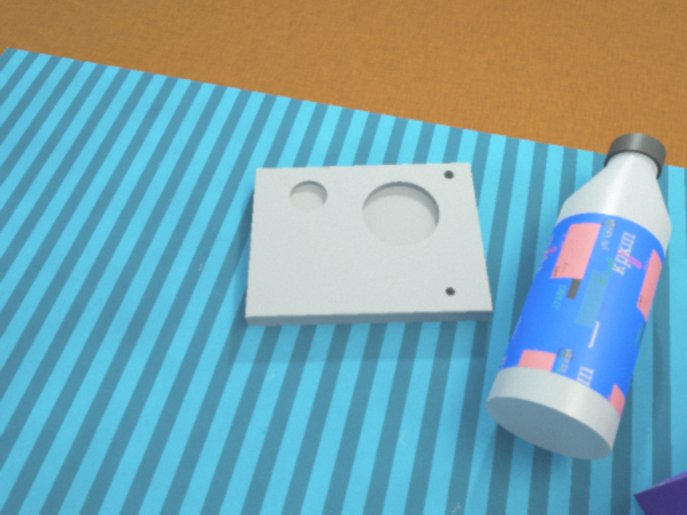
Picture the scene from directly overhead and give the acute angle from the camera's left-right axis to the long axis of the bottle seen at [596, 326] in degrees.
63 degrees

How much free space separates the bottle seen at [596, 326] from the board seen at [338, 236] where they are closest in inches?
0.6 in

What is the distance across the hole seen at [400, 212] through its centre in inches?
1.8 in

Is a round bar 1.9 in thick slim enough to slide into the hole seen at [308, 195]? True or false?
false

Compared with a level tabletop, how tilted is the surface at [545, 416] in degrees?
90 degrees

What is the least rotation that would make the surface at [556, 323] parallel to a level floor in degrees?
30 degrees

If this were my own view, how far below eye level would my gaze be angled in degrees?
60 degrees

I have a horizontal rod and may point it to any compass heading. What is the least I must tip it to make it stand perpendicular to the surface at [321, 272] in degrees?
90 degrees

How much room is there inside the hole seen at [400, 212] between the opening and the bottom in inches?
0.2 in

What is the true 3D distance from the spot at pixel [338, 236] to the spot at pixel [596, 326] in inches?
5.6 in

